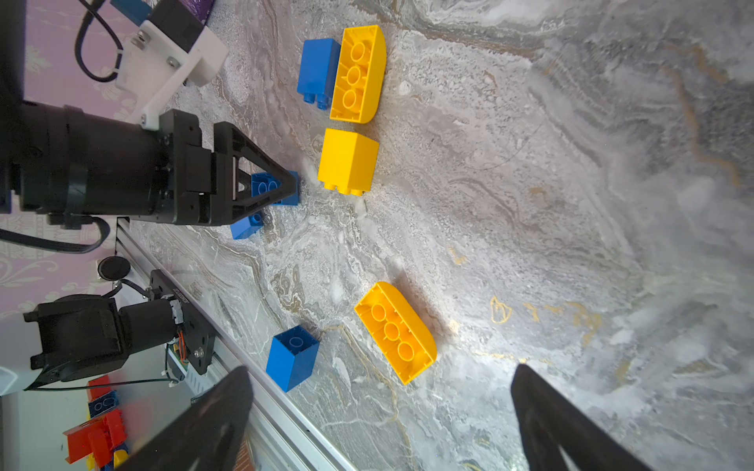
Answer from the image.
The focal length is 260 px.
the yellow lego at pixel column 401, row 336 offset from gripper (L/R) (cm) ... right: 1.7
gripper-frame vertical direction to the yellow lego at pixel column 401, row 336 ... down
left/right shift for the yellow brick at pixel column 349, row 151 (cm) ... left: 2.2
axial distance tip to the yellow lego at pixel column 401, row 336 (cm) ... 7.9
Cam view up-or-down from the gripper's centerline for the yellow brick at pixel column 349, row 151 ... up
